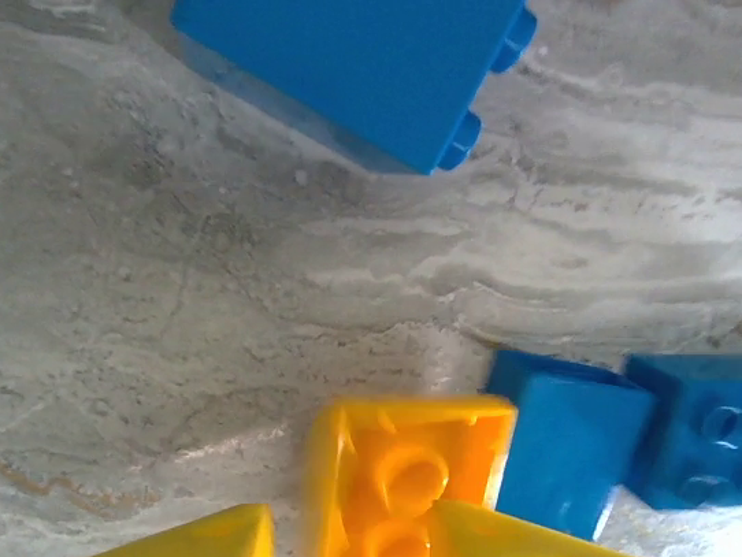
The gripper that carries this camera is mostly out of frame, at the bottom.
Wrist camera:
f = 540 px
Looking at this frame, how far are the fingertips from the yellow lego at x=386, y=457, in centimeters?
The separation between the fingertips and the yellow lego at x=386, y=457 measures 1.5 cm.
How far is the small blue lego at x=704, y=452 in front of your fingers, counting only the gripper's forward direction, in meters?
The forward distance from the fingertips along the gripper's pointing direction to the small blue lego at x=704, y=452 is 0.026 m.
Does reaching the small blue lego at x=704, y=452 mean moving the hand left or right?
In this image, the small blue lego at x=704, y=452 sits on the gripper's right.
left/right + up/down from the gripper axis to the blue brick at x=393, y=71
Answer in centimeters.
Aligning the claw with the blue brick at x=393, y=71 in the gripper's own frame takes 0.5 cm right and 7.2 cm up.
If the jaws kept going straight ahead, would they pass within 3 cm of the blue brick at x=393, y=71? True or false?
False.
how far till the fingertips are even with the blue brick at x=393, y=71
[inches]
Depth-wise, along the approach, the blue brick at x=393, y=71 lies in front of the fingers by 0.3 in.
